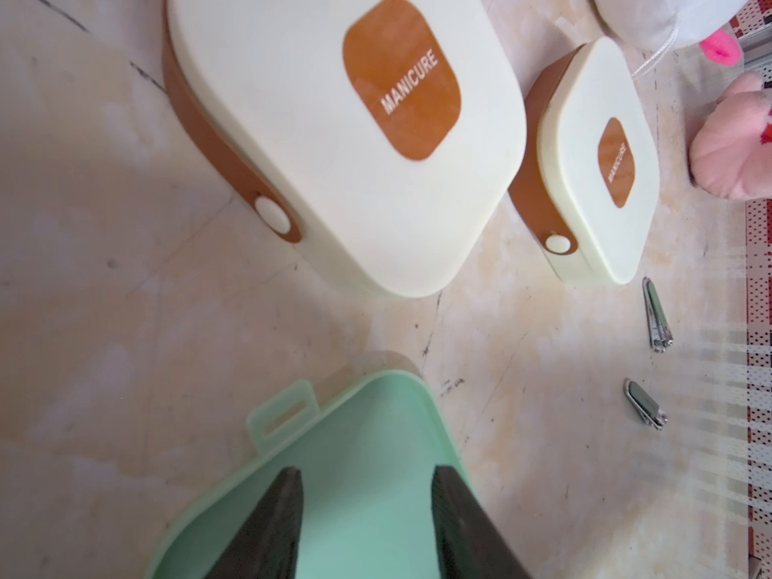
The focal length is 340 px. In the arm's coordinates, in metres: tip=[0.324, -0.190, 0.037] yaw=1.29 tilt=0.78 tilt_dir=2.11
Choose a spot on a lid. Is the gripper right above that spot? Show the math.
Lid: at (347, 439)
Spot straight below the gripper: (332, 462)
Gap right in the picture ≈ 0.006 m
Gap up in the picture ≈ 0.006 m
Picture right, in the arm's axes = (cos(yaw), sin(yaw)) = (cos(1.29), sin(1.29)) = (0.277, 0.961)
Picture up, in the arm's axes = (-sin(yaw), cos(yaw)) = (-0.961, 0.277)
Move = gap right × picture right + gap up × picture up = 0.006 × (0.277, 0.961) + 0.006 × (-0.961, 0.277) = (-0.004, 0.007) m
New position = tip + move = (0.324, -0.190) + (-0.004, 0.007) = (0.320, -0.183) m
Length of the move = √((-0.004)² + 0.007²) = 0.008 m
Lined up (within 0.02 m)? 0.008 < 0.02, so yes
